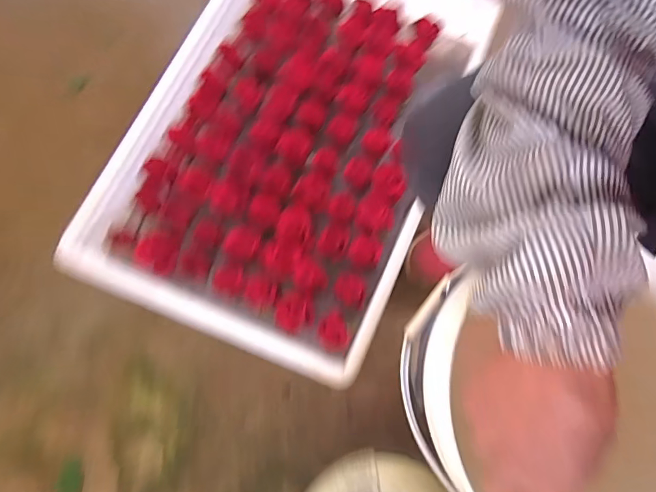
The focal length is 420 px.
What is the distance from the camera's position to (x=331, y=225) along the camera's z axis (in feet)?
2.049

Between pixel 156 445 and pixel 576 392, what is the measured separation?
64.9 cm

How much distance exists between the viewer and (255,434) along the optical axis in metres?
0.681

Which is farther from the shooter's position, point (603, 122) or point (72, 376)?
point (72, 376)

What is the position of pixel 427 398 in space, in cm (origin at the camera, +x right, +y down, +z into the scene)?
(9.7, 14.5, 40.7)

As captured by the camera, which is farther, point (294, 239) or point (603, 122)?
point (294, 239)

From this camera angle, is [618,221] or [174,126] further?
[174,126]

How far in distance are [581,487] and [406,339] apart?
324mm

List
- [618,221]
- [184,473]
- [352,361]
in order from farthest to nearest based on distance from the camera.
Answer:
[184,473] → [352,361] → [618,221]

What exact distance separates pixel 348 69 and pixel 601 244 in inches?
22.23

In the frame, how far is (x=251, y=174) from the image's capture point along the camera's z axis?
2.123ft

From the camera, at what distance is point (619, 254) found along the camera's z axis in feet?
0.658

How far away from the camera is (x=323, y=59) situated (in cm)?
68.6

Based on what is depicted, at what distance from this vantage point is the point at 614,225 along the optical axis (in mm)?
203

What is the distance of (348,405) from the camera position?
2.270ft

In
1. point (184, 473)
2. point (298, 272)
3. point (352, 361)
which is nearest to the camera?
point (352, 361)

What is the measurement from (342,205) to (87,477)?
0.558 metres

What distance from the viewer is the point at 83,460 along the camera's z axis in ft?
2.291

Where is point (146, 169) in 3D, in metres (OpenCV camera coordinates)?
(-0.264, -0.116, 0.652)

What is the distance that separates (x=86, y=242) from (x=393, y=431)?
1.735 feet

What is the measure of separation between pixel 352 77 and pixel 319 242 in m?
0.281

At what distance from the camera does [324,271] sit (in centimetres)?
61.6

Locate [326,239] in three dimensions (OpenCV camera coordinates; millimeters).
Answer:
(0, -11, 623)
